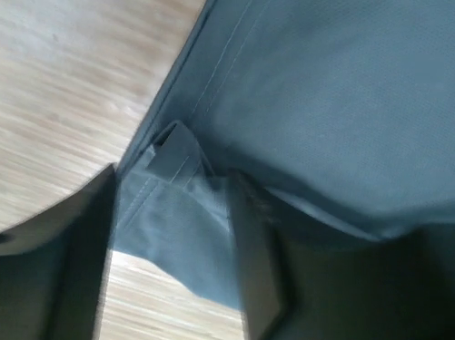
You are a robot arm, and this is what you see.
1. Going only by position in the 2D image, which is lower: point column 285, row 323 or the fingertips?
Point column 285, row 323 is lower in the 2D image.
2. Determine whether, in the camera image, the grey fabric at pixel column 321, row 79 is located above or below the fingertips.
The grey fabric at pixel column 321, row 79 appears above the fingertips in the camera image.
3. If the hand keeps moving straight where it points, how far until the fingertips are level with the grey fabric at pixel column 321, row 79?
About 0.036 metres.
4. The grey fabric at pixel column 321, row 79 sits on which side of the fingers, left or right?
My answer: right.
